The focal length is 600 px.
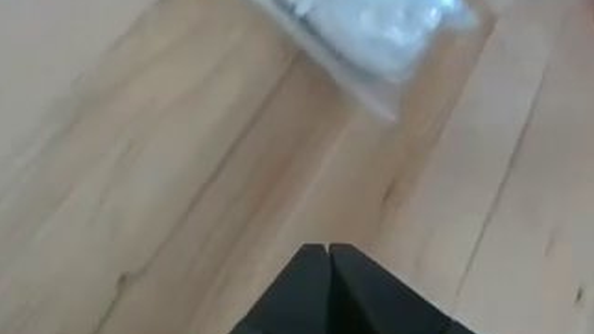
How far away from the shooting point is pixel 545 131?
336 millimetres

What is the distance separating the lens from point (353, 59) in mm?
262

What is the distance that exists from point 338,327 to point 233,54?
16.1 cm

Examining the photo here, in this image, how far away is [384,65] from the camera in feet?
0.894

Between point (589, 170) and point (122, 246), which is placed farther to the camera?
point (589, 170)

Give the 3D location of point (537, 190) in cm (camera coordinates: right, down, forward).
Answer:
(12.8, 1.3, 32.1)

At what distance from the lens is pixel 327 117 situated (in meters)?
0.250

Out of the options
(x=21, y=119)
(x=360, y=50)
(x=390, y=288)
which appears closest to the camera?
(x=390, y=288)

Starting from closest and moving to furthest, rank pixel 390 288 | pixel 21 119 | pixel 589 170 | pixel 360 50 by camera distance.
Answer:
pixel 390 288 → pixel 21 119 → pixel 360 50 → pixel 589 170

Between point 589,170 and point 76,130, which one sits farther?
point 589,170

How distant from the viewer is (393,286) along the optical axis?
0.280 ft

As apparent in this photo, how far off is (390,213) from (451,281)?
1.76 inches

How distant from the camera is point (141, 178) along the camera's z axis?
0.655ft

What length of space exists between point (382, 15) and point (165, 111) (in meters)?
0.114

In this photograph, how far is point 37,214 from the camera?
178 millimetres

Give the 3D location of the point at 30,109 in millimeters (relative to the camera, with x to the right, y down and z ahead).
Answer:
(-83, -18, 184)

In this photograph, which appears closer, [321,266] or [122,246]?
[321,266]

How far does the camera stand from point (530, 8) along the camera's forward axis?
356 mm

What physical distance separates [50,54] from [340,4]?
12.3cm

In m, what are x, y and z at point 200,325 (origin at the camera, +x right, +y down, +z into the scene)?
(-0.033, 0.053, 0.201)

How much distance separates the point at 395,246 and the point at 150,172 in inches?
4.41

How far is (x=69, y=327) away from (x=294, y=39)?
14.1cm

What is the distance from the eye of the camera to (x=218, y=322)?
8.07 inches
